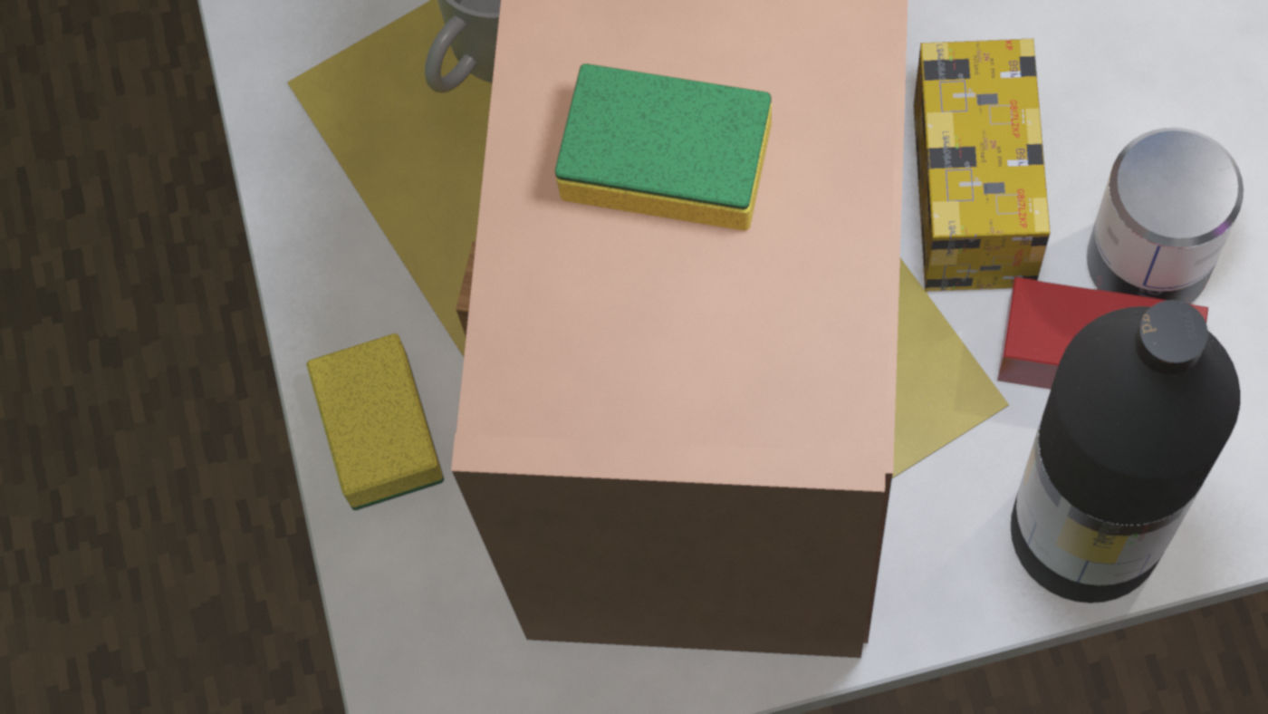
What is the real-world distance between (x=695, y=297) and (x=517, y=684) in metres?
0.353

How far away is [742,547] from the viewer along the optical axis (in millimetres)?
1084

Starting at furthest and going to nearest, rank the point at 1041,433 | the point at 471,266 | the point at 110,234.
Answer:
1. the point at 110,234
2. the point at 471,266
3. the point at 1041,433

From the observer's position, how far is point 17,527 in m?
2.201

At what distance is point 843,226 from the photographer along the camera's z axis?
103.2 cm

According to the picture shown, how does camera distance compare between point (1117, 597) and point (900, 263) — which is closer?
point (1117, 597)

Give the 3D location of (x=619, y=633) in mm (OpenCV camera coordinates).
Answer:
(-8, 155, 1265)

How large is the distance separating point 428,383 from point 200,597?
0.885 m

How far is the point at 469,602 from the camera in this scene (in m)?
1.308

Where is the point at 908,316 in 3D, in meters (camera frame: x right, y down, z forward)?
(0.164, -0.024, 1.351)

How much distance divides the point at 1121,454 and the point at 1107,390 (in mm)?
34

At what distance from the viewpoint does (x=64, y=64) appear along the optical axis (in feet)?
7.816

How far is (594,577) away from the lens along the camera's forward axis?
1.155 meters

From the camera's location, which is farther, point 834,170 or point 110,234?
point 110,234

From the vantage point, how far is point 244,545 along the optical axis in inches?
85.85

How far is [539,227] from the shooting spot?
41.00 inches

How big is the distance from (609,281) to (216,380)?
1.281m
